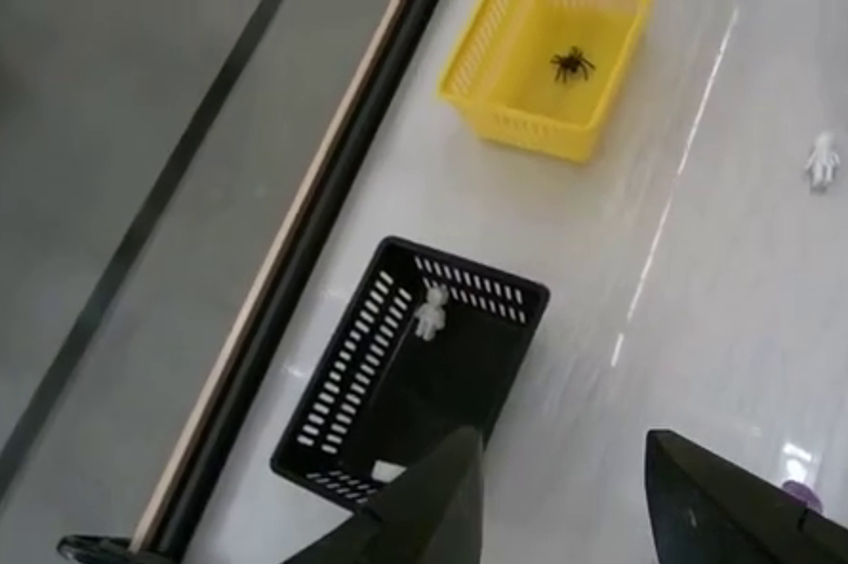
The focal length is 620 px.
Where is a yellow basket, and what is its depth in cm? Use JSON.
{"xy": [534, 69], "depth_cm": 46.2}
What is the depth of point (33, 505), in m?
1.465
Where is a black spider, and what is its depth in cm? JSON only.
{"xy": [570, 61], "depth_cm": 45.6}
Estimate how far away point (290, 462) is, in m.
0.354
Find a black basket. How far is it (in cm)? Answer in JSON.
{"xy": [404, 372], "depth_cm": 40.5}
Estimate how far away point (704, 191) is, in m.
0.409
